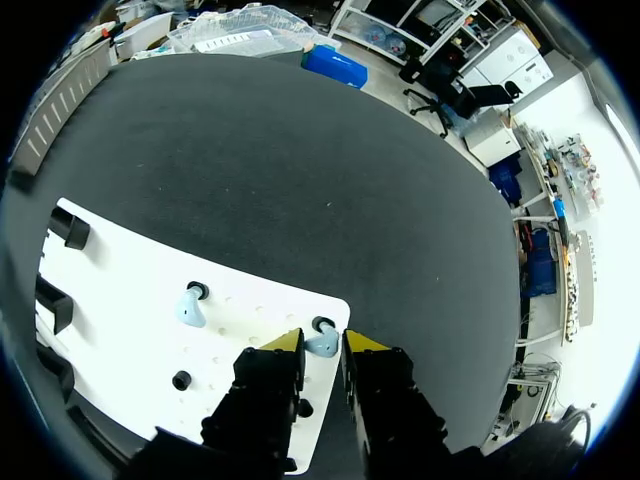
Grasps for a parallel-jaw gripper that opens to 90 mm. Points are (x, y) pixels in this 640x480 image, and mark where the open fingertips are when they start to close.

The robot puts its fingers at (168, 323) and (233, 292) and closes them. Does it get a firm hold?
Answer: Yes

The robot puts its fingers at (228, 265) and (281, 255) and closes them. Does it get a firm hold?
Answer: No

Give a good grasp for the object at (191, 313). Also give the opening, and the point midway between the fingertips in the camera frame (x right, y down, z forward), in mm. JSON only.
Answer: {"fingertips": [[172, 315], [225, 300]], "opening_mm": 36, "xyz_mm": [-73, 33, 103]}

